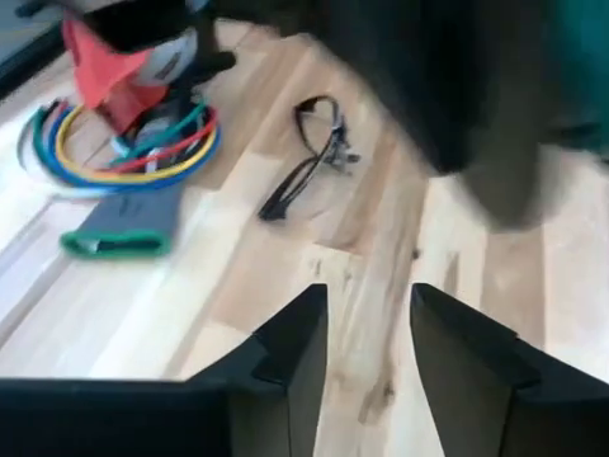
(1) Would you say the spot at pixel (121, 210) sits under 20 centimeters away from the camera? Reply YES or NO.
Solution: NO
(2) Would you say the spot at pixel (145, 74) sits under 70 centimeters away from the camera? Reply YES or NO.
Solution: YES
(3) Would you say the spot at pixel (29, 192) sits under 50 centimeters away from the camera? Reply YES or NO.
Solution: YES
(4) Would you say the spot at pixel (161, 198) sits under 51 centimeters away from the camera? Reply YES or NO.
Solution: YES
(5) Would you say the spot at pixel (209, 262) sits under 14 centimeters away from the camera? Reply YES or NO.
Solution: NO
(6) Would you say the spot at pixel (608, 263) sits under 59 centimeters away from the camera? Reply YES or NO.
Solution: YES
